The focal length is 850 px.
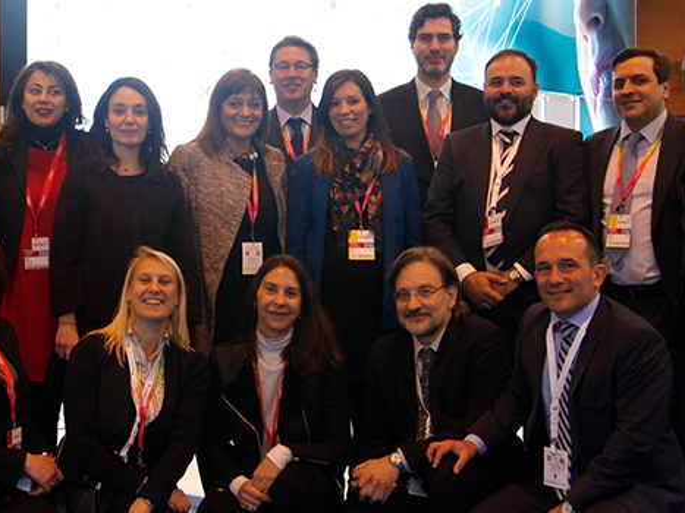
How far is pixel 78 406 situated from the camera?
97.6 inches

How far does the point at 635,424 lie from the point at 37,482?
5.42ft

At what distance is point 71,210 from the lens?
269cm

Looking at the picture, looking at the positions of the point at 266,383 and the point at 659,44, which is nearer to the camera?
the point at 266,383

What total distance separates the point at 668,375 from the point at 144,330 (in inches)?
58.1

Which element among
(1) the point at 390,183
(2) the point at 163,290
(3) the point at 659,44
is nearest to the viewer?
(2) the point at 163,290

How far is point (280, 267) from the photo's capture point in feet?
8.77

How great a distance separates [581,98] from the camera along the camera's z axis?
7.62 metres

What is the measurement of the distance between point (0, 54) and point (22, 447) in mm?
2561

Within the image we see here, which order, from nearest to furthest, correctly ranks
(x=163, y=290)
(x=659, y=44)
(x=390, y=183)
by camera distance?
(x=163, y=290) < (x=390, y=183) < (x=659, y=44)

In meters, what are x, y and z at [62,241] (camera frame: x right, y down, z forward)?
(-0.90, -0.05, 2.66)

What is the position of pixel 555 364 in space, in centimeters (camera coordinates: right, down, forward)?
(59, 30, 248)

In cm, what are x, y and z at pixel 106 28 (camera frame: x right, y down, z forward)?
(-161, -157, 568)

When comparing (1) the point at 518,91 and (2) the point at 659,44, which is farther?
(2) the point at 659,44

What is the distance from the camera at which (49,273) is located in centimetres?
274

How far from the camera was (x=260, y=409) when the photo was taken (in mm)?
2710

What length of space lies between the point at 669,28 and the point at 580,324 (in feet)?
36.7

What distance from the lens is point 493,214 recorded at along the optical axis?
2913mm

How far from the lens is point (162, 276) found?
253 cm

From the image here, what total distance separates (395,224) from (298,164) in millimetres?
412

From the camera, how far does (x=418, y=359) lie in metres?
2.74

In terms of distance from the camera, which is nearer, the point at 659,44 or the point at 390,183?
the point at 390,183

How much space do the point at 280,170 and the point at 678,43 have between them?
10.9m
